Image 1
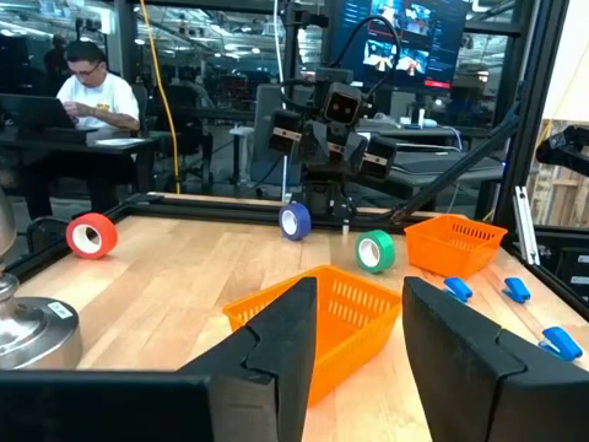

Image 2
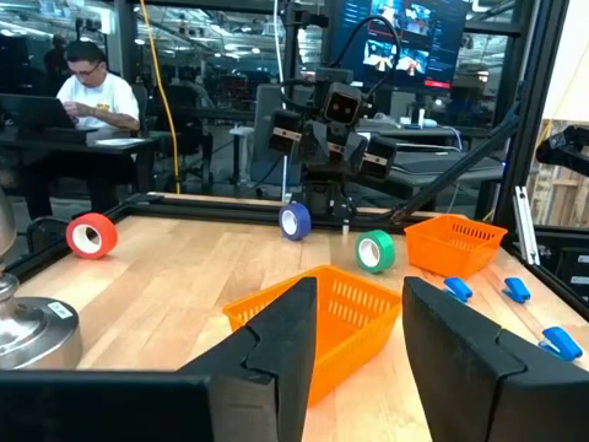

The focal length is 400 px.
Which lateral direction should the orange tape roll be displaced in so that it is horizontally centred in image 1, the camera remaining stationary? right
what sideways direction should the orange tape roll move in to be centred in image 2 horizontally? right
